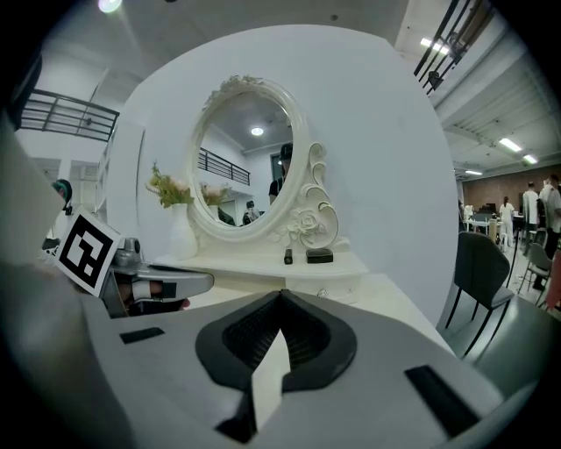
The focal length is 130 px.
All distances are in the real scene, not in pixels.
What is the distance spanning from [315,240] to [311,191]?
0.141 meters

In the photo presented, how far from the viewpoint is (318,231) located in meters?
0.365

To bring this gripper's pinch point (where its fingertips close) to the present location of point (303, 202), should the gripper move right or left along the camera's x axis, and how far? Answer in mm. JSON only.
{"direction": "right", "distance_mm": 72}

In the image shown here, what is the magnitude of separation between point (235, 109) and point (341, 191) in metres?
0.556

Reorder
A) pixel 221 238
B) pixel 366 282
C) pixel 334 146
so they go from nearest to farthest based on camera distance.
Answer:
pixel 366 282
pixel 334 146
pixel 221 238

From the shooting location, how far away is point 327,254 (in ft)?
0.998

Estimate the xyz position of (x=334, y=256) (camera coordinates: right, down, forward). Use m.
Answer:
(0.142, 0.083, 0.335)

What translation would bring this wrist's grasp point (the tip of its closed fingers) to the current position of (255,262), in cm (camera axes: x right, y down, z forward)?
(-6.4, 5.0, 24.9)

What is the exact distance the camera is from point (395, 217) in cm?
35.1

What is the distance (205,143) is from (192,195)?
0.257 m

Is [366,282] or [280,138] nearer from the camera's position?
[366,282]

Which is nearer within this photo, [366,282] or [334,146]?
[366,282]

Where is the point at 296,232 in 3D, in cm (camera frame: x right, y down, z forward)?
(4.6, 2.2, 38.8)

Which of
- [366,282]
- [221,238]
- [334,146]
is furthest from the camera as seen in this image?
[221,238]

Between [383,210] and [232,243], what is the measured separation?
51.6cm

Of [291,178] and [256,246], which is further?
[256,246]

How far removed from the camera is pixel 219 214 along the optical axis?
53.7cm

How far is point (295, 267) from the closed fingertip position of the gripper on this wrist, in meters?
0.200

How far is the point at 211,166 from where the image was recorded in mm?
529

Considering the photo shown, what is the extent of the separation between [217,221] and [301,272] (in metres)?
0.382

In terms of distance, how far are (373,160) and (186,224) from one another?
0.687 metres

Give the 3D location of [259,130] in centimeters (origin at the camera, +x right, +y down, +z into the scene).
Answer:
(-8.6, -36.8, 44.5)

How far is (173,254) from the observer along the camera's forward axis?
400mm

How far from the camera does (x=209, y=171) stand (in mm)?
535

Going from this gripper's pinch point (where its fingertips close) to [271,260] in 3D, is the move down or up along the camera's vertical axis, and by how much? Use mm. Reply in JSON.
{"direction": "down", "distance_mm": 46}

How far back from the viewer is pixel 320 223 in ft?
1.184

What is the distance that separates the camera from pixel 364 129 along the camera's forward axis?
1.135 ft
